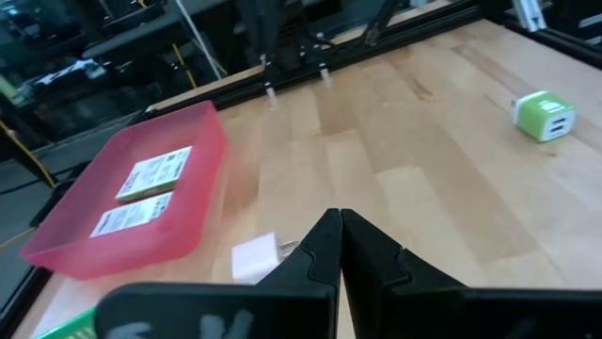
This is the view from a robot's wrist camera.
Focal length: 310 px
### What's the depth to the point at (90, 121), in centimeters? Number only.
326.6

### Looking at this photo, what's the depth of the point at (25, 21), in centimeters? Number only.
264.4

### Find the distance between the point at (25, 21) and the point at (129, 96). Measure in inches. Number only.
37.6

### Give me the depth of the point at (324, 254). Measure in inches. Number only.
2.8

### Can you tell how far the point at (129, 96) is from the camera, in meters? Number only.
3.103

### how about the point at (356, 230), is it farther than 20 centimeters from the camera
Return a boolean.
false

